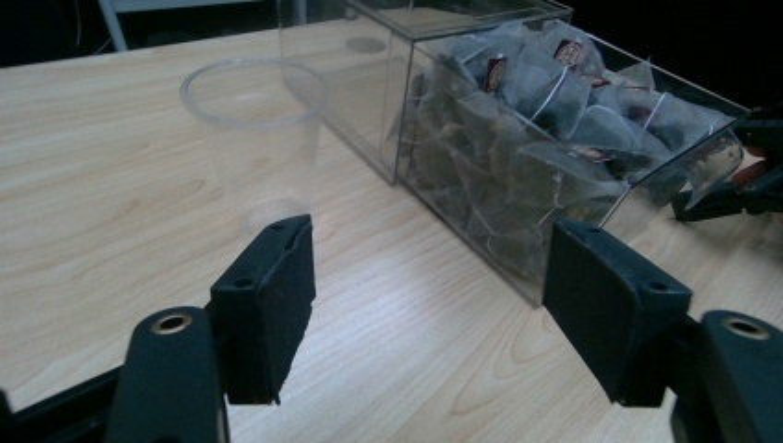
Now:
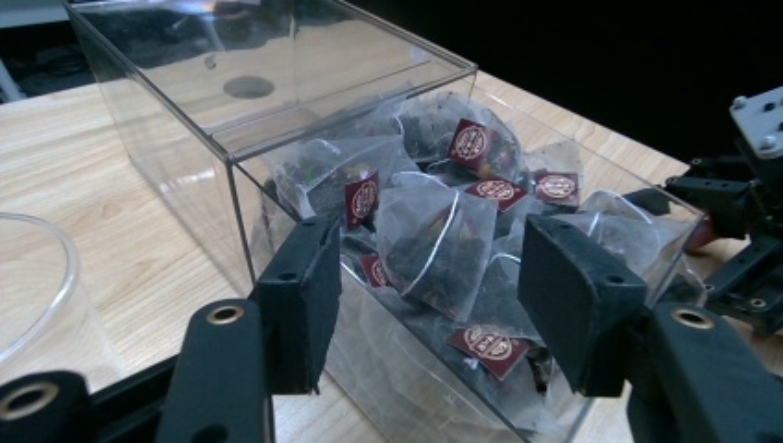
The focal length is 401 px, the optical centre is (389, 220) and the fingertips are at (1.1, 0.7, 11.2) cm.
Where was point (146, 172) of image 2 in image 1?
[299, 92]
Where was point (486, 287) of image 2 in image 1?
[581, 127]
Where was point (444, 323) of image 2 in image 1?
[552, 144]
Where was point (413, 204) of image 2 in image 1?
[532, 76]
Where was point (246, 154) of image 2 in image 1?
[424, 37]
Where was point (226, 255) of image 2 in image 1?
[367, 143]
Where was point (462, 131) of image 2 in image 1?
[562, 48]
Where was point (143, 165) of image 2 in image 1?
[297, 86]
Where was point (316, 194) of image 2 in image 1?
[469, 65]
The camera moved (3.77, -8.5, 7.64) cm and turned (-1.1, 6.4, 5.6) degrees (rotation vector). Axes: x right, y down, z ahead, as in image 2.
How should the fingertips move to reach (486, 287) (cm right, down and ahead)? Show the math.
In image 1: (581, 127)
Lens distortion: small
With the camera's turn undone = (581, 127) rotated by (1.1, -6.4, -5.6) degrees = (520, 108)
Disparity in y = 108 - 287 = -179 px
Pixels from centre = 108 - 220 = -112 px
Depth = (focal length * move down - pixels from centre * move ahead) / disparity = (401 * (-8.5) - (-112) * 7.64) / (-179) = (-3408.5 - (-855.68)) / (-179) = -2552.82 / (-179) = 14.3 cm
Right of the camera = (x - centre x) * depth / focal length = (486 - 389) * 14.3 / 401 = 3.5 cm
Down from the camera = (y - centre y) * depth / focal length = (287 - 220) * 14.3 / 401 = 2.4 cm
From the fingertips = (right, down, depth) - fingertips = (3.5, 2.4, 14.3) - (1.1, 0.7, 11.2) = (2.4, 1.7, 3.1) cm
Between the fingers? no
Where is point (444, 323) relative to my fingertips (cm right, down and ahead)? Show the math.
In image 1: (552, 144)
Lens distortion: small
With the camera's turn undone = (552, 144) rotated by (1.1, -6.4, -5.6) degrees = (494, 126)
Disparity in y = 126 - 323 = -197 px
Pixels from centre = 126 - 220 = -94 px
Depth = (focal length * move down - pixels from centre * move ahead) / disparity = (401 * (-8.5) - (-94) * 7.64) / (-197) = (-3408.5 - (-718.16)) / (-197) = -2690.34 / (-197) = 13.7 cm
Right of the camera = (x - centre x) * depth / focal length = (444 - 389) * 13.7 / 401 = 1.9 cm
Down from the camera = (y - centre y) * depth / focal length = (323 - 220) * 13.7 / 401 = 3.5 cm
From the fingertips = (right, down, depth) - fingertips = (1.9, 3.5, 13.7) - (1.1, 0.7, 11.2) = (0.8, 2.8, 2.5) cm
Between the fingers? no
